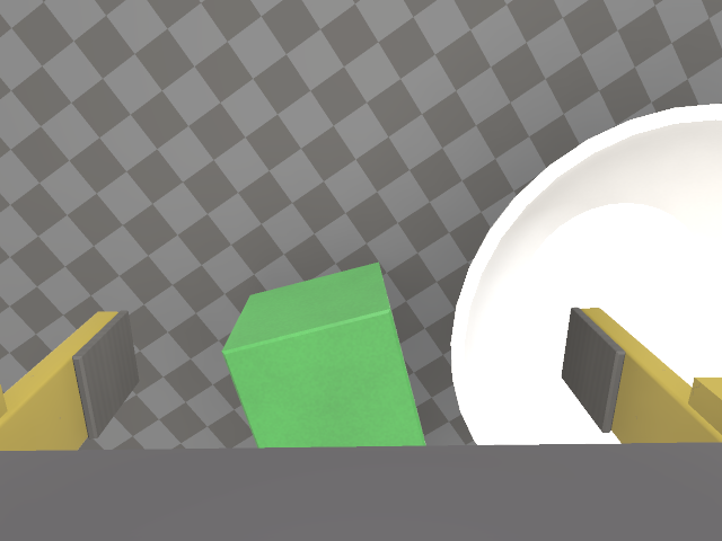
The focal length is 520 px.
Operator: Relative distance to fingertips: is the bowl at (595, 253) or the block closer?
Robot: The block.
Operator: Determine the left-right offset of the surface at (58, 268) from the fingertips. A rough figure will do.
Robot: 0.08 m to the left.
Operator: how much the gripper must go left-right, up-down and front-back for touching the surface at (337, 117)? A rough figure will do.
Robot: 0.00 m to the left, then 0.05 m up, then 0.02 m forward.
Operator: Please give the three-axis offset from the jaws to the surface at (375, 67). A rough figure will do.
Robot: 0.01 m to the right, then 0.07 m up, then 0.02 m forward.
